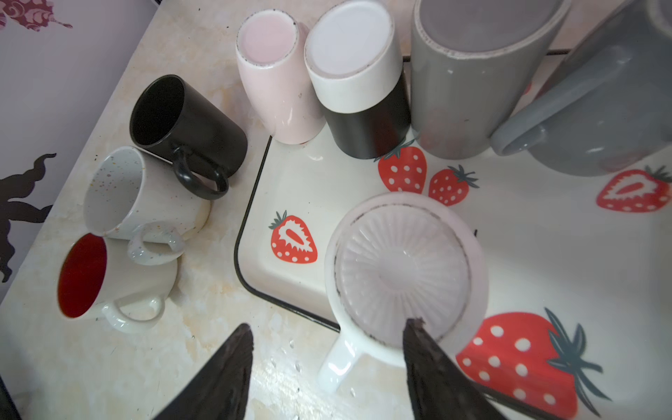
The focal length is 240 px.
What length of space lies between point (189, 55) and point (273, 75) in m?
0.339

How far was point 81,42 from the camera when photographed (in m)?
0.468

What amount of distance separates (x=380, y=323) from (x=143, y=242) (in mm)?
224

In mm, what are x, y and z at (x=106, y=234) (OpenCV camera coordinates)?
(-210, 31, 225)

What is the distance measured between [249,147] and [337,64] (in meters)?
0.189

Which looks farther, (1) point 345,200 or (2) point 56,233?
(2) point 56,233

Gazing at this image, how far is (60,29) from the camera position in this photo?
1.446 feet

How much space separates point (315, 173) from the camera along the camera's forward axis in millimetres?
269

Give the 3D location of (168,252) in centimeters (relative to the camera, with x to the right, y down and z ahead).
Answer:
(-16.2, 5.1, 24.3)

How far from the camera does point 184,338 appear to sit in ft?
0.909

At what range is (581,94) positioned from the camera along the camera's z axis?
135 mm

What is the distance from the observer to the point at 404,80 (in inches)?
7.57

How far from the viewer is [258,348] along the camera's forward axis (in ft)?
0.800

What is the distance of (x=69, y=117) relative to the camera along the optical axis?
48.3cm

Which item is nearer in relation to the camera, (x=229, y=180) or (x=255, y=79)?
(x=255, y=79)

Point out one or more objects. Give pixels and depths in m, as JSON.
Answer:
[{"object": "strawberry tray", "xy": [308, 182], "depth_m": 0.269}, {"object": "mug", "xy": [403, 277], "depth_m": 0.131}]

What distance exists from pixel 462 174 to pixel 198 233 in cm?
31.4

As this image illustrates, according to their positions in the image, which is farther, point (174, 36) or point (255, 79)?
point (174, 36)
